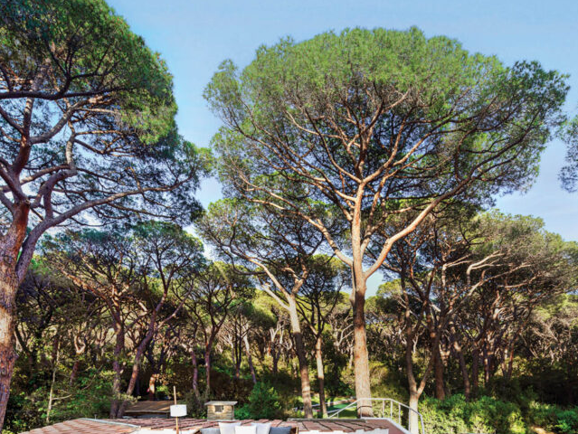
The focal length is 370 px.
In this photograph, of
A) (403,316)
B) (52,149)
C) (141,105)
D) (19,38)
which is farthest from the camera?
(403,316)

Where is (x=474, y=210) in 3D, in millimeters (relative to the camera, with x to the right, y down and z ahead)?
(6261, -288, 12258)

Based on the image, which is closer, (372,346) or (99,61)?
(99,61)

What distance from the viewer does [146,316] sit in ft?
57.9

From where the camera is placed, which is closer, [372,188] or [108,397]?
[372,188]

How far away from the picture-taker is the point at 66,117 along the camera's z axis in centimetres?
792

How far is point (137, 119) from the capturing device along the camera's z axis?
8.86 m

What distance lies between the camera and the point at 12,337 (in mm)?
7629

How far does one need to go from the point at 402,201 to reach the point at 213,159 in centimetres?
637

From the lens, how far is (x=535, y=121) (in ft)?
30.3

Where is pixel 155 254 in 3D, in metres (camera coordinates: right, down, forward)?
(-5.54, 1.47, 15.78)

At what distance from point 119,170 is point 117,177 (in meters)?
0.24

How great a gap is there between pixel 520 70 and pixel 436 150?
9.28 feet

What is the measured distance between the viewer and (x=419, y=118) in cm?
961

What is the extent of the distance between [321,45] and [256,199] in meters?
4.86

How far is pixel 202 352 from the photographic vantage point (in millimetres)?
23724

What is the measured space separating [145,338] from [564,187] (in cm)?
1701

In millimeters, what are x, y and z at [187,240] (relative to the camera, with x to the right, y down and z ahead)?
(-4057, 840, 15193)

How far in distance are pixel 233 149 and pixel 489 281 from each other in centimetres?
1304

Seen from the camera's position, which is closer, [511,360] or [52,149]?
[52,149]

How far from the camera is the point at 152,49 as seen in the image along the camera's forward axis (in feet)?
26.3

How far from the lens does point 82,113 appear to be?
29.7 ft

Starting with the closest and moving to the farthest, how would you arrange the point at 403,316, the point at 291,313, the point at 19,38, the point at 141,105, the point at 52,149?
the point at 19,38 → the point at 141,105 → the point at 52,149 → the point at 291,313 → the point at 403,316
